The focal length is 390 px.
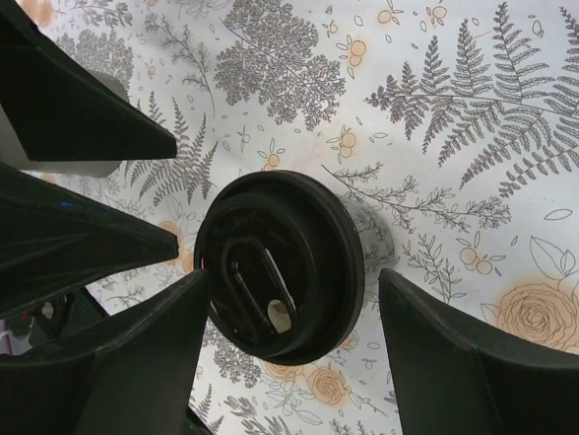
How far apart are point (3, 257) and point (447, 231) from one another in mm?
216

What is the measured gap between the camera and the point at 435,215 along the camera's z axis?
23.1 cm

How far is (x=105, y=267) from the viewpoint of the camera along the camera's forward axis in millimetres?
161

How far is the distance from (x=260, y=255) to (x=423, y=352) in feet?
0.282

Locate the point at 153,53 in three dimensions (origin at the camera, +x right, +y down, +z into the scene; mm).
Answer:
(-126, -151, 362)

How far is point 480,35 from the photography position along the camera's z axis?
218 mm

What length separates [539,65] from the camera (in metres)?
0.203

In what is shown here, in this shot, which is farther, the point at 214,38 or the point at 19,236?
the point at 214,38

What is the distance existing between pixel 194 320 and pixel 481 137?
0.186m

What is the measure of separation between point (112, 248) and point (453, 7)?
8.86 inches

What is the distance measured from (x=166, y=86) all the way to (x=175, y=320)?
0.296m

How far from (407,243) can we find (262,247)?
115 mm

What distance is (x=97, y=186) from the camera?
0.409m

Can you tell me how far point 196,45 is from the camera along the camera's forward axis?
1.091 ft

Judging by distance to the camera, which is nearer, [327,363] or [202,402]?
[327,363]

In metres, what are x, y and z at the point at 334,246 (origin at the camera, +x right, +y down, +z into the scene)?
(0.018, 0.012, 0.156)

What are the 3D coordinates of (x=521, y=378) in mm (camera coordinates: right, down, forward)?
(33, 23, 53)

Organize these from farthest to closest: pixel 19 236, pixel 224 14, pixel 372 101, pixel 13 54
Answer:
1. pixel 224 14
2. pixel 372 101
3. pixel 13 54
4. pixel 19 236

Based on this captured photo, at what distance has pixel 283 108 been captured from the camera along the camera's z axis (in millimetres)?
288

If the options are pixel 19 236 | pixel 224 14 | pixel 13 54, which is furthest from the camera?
pixel 224 14

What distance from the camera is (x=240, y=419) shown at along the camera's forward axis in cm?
31.2

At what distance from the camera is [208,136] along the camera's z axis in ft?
1.070
